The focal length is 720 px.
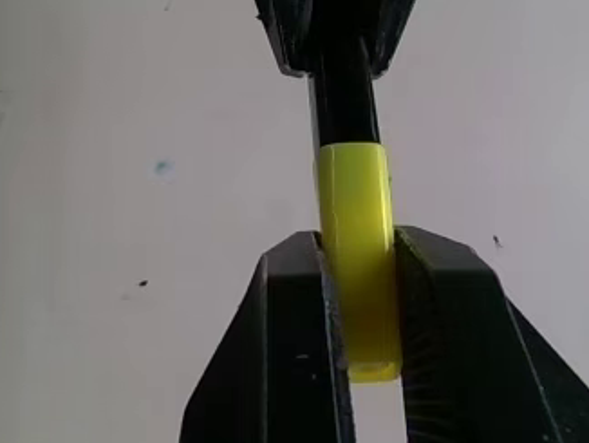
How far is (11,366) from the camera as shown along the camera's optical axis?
0.186 metres

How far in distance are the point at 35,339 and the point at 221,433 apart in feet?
0.465

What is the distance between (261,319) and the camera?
0.075 meters

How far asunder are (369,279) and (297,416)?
34 mm

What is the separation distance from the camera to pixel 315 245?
0.307ft

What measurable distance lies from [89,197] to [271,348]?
0.153m

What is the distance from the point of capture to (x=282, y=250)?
92 millimetres

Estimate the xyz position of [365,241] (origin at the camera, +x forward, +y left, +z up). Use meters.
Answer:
(0.095, -0.009, -0.003)

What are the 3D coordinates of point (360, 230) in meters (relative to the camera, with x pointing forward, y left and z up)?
(0.096, -0.009, -0.001)

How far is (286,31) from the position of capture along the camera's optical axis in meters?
0.109

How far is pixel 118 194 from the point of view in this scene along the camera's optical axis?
0.694 ft

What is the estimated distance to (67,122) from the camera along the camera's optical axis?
0.218 meters

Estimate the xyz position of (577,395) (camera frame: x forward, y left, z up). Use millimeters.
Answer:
(68, -26, -16)

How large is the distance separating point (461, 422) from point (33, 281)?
0.524ft

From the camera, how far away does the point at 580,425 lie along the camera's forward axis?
65 mm

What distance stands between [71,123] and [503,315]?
0.175m

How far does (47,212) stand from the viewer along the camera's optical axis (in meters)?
0.206
